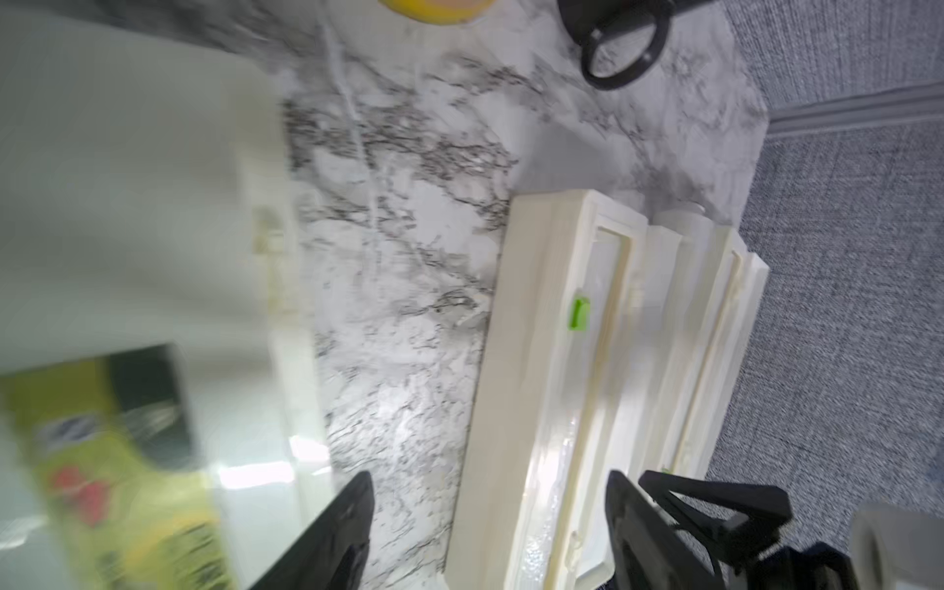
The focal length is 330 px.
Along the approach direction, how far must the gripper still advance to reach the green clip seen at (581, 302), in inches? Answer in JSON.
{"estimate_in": 5.2}
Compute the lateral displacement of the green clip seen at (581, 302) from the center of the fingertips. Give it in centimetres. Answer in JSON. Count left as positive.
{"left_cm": -6.6}
